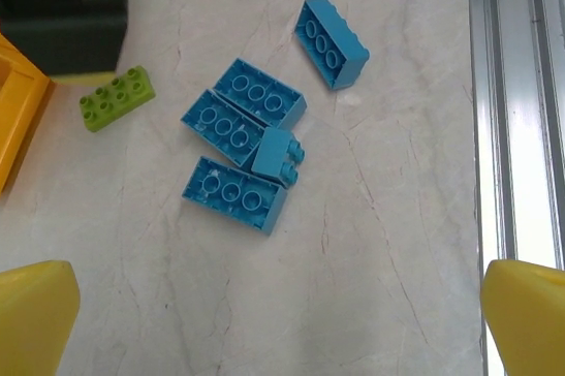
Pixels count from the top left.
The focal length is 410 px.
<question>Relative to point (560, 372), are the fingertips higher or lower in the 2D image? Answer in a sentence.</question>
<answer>In the 2D image, the fingertips appear higher than point (560, 372).</answer>
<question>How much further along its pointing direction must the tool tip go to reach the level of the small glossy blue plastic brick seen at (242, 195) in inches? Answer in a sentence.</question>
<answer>Along the gripper's pointing direction, the small glossy blue plastic brick seen at (242, 195) lies ahead of the fingertips by 6.1 inches.</answer>
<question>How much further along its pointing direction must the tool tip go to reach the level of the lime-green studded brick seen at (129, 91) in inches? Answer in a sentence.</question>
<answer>Along the gripper's pointing direction, the lime-green studded brick seen at (129, 91) lies ahead of the fingertips by 10.0 inches.</answer>
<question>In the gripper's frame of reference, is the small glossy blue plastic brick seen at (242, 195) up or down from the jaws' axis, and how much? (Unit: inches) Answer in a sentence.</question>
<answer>The TCP, moving up or down in gripper coordinates to center on the small glossy blue plastic brick seen at (242, 195), needs to go 3.4 inches down.</answer>
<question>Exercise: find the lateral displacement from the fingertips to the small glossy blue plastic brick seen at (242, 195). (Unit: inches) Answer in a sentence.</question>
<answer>The left/right gap between the gripper fingers and the small glossy blue plastic brick seen at (242, 195) measures 0.9 inches left.</answer>
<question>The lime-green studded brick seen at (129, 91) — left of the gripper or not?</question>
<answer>yes</answer>
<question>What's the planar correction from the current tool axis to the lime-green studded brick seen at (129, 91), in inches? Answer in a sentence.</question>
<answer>The in-plane displacement from the gripper axis to the lime-green studded brick seen at (129, 91) amounts to 4.9 inches left and 1.9 inches down.</answer>
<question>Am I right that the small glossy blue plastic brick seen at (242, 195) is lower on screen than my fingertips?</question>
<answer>No.</answer>
